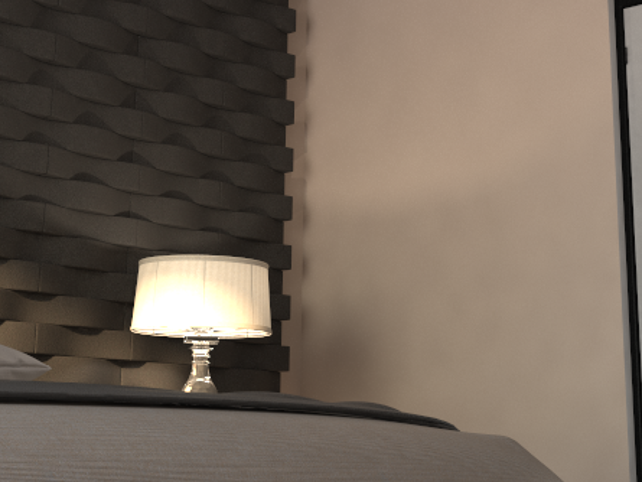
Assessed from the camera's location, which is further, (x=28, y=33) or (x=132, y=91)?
(x=132, y=91)

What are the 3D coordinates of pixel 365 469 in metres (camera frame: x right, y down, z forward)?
(0.07, 0.37, 2.10)

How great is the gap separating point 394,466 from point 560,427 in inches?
91.3

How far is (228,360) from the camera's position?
4.84m

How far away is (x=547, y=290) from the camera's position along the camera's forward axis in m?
4.46

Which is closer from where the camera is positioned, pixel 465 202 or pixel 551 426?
pixel 551 426

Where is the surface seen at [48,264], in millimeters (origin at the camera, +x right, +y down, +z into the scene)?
(-911, 77, 4251)

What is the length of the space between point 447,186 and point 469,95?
354mm

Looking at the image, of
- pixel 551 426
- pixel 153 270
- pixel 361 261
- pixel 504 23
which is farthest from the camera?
pixel 361 261

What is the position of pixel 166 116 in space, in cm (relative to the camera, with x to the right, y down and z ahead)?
(-58, -47, 470)

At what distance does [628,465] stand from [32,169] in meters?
2.17

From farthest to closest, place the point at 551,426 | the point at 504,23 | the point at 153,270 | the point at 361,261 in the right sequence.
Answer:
the point at 361,261 > the point at 504,23 > the point at 551,426 > the point at 153,270

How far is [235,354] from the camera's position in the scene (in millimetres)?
4889

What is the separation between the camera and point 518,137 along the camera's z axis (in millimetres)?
4613

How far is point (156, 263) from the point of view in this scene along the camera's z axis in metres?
4.09

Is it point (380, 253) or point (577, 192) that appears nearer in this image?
point (577, 192)

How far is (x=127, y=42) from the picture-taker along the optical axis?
4619mm

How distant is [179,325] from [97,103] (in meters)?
0.97

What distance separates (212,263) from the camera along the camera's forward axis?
4.05 m

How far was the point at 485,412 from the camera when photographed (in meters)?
4.59

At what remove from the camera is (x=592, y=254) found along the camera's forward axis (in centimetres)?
435

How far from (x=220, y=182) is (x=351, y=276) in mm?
667

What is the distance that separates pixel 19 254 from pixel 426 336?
1546 mm
